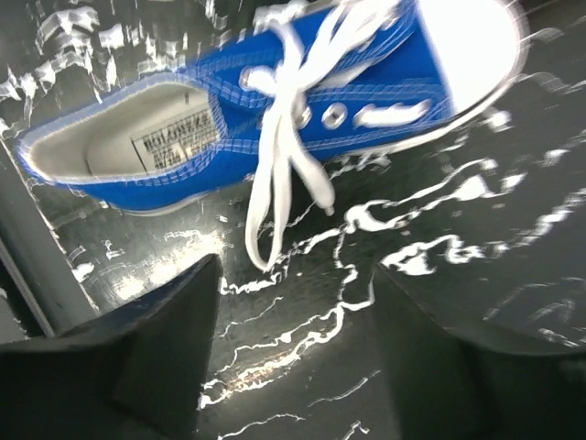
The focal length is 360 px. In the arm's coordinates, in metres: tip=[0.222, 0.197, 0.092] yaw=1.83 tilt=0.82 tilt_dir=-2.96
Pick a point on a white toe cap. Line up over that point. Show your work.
White toe cap: pixel (474, 36)
Where the gripper would land: (284, 247)
Error right in the picture ≈ 0.101 m
Error up in the picture ≈ 0.115 m
Picture right, in the arm's axes = (cos(yaw), sin(yaw)) = (cos(1.83), sin(1.83)) = (-0.256, 0.967)
Picture up, in the arm's axes = (-sin(yaw), cos(yaw)) = (-0.967, -0.256)
Move = error right * picture right + error up * picture up = 0.101 * (-0.256, 0.967) + 0.115 * (-0.967, -0.256) = (-0.137, 0.068) m
New position = tip + move = (0.222, 0.197) + (-0.137, 0.068) = (0.085, 0.265) m
Distance to move = sqrt((-0.137)^2 + 0.068^2) = 0.153 m
Lined up already (within 0.02 m)? 0.153 >= 0.02, so no
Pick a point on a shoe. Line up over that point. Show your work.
Shoe: pixel (330, 78)
Where the gripper would land: (284, 247)
Error right in the picture ≈ 0.021 m
Error up in the picture ≈ 0.088 m
Picture right, in the arm's axes = (cos(yaw), sin(yaw)) = (cos(1.83), sin(1.83)) = (-0.256, 0.967)
Picture up, in the arm's axes = (-sin(yaw), cos(yaw)) = (-0.967, -0.256)
Move = error right * picture right + error up * picture up = 0.021 * (-0.256, 0.967) + 0.088 * (-0.967, -0.256) = (-0.090, -0.002) m
New position = tip + move = (0.222, 0.197) + (-0.090, -0.002) = (0.132, 0.195) m
Distance to move = sqrt((-0.090)^2 + (-0.002)^2) = 0.090 m
Lined up already (within 0.02 m)? 0.090 >= 0.02, so no
